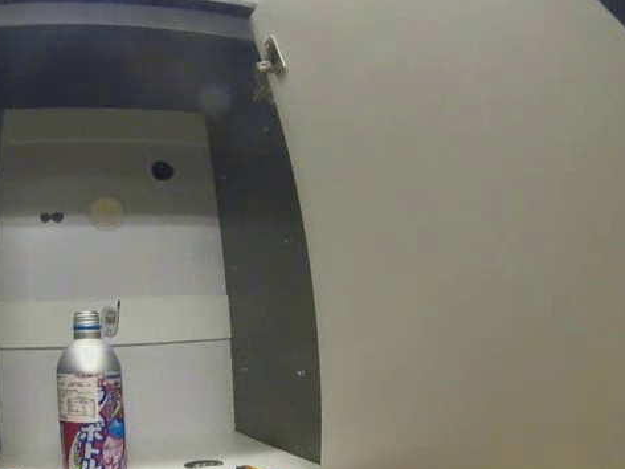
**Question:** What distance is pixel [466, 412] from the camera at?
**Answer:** 24 centimeters

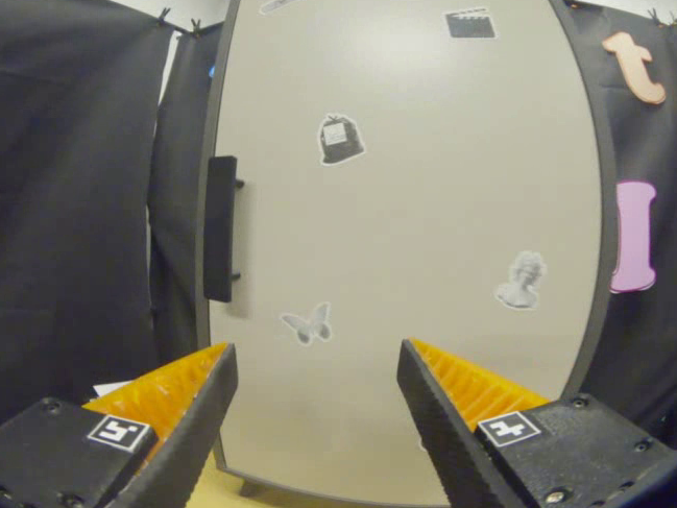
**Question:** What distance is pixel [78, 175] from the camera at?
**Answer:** 71 centimeters

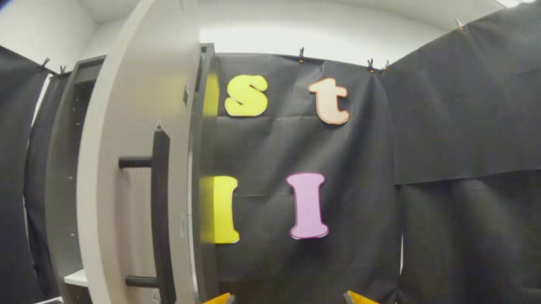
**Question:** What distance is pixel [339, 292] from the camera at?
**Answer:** 110 centimeters

